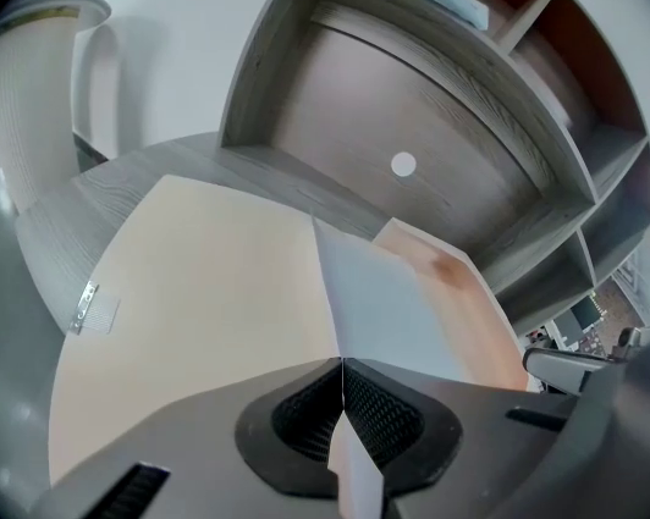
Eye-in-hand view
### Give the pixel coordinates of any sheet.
[373, 308]

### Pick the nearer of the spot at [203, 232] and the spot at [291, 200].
The closer one is the spot at [203, 232].

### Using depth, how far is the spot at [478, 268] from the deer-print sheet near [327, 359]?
The camera can't see the deer-print sheet from here.

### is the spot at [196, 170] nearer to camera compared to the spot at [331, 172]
Yes

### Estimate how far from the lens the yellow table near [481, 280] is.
The camera can't see the yellow table from here.

